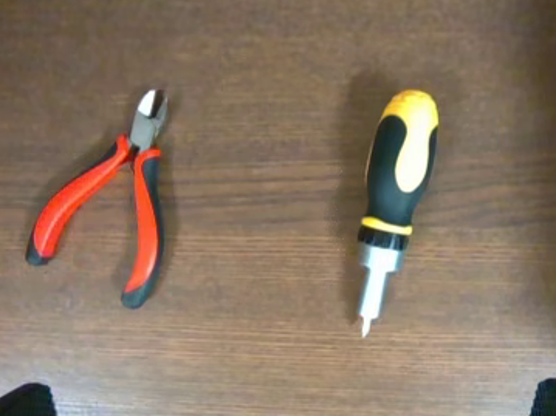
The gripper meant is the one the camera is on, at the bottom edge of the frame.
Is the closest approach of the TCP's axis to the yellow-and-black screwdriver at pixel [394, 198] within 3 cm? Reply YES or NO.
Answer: NO
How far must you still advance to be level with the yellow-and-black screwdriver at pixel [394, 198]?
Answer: About 0.143 m, forward only.
